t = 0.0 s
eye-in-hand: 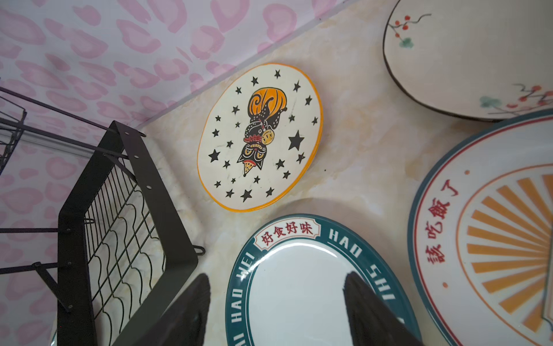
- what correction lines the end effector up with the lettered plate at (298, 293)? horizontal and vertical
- Right by 3.0 centimeters; down by 12.7 centimeters
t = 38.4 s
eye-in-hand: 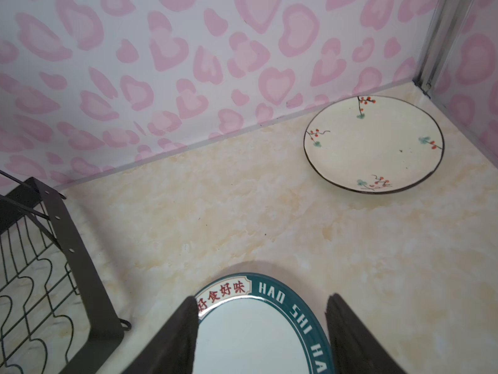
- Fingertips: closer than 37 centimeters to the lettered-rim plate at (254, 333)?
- Yes
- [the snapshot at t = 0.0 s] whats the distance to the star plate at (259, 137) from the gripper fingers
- 23.5 centimeters
